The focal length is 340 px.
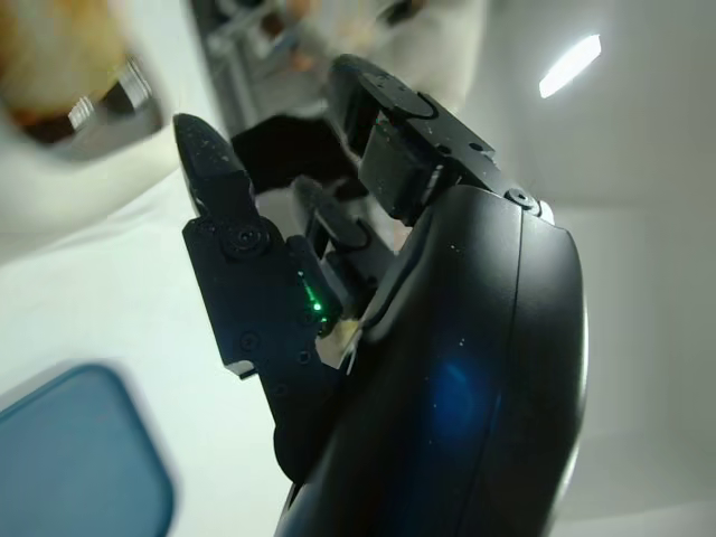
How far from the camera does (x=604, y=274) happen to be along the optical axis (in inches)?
114.98

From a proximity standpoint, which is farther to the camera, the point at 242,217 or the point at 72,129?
the point at 72,129

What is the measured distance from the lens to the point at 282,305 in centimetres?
7.5

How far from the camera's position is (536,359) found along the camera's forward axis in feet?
0.187

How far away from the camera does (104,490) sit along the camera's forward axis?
9.63 inches

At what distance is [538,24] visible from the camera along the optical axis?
2.841 meters

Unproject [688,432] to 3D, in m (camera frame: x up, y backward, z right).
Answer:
(-1.457, -2.764, 2.939)

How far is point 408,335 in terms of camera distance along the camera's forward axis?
59 mm

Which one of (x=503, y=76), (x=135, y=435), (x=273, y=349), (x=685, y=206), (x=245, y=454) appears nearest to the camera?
(x=273, y=349)

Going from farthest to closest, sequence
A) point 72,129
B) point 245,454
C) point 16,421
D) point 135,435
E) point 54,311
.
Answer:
point 245,454
point 135,435
point 54,311
point 16,421
point 72,129

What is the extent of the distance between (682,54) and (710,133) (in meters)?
0.580

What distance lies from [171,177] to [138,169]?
30.1 centimetres

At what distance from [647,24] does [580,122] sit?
2.482 ft

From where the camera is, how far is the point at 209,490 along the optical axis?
34.4 centimetres

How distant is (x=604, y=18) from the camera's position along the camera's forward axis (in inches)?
98.39

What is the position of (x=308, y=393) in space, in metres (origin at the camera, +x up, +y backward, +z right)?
(-0.027, -0.069, -0.008)

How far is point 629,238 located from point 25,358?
12.119 feet

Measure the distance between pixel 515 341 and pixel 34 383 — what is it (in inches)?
11.80

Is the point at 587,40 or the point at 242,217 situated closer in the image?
the point at 242,217

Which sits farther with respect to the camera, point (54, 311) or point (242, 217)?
point (54, 311)

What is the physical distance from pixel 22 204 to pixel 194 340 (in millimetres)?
305

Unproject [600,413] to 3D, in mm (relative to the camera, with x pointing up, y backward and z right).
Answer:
(-1387, -3057, 2337)

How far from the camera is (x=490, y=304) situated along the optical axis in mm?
60
